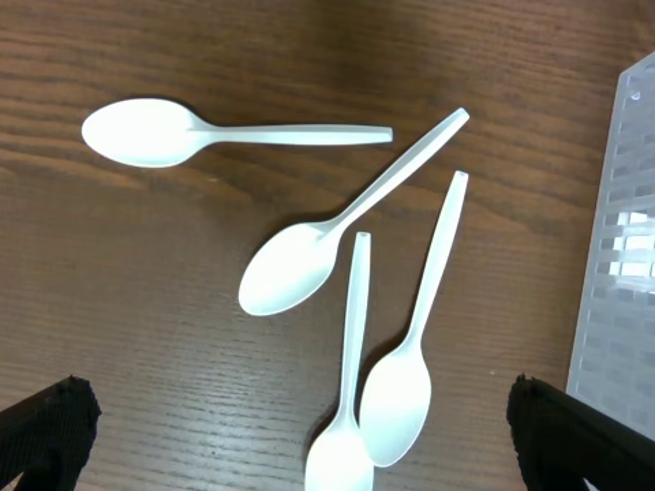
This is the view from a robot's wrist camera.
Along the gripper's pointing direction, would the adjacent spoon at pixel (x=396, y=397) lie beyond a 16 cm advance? No.
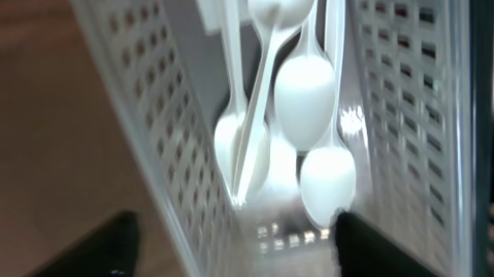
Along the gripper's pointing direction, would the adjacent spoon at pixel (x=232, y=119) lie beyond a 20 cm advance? No.
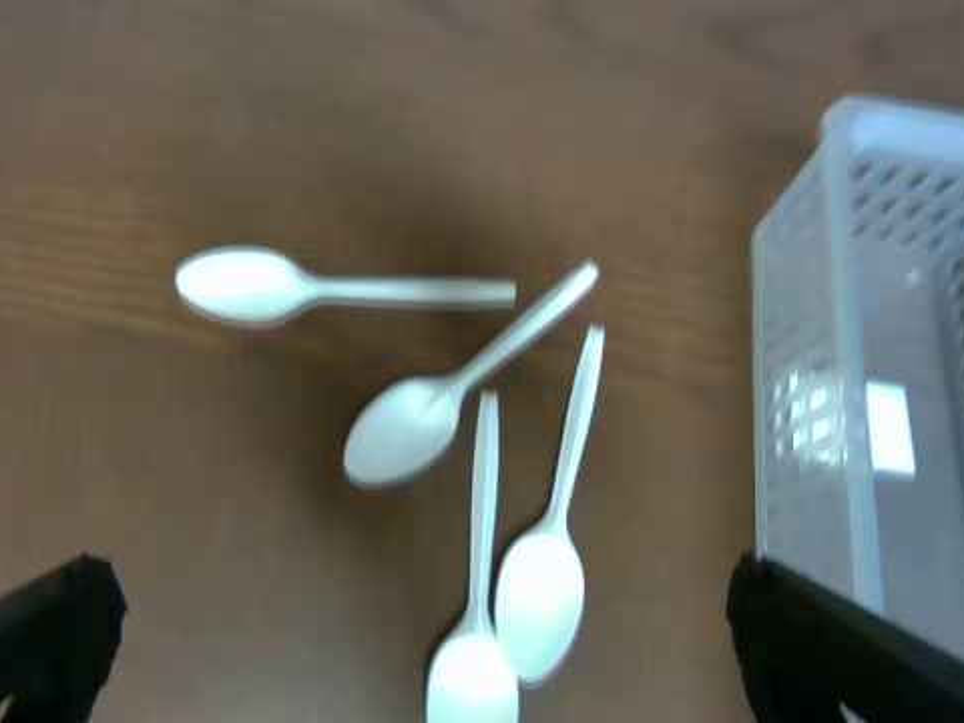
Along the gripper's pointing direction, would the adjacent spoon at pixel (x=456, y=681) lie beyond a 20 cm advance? No.
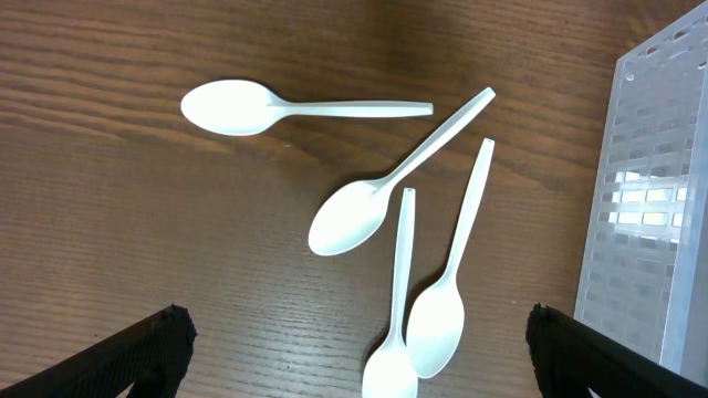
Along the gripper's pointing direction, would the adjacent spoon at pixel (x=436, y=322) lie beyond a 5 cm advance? Yes.
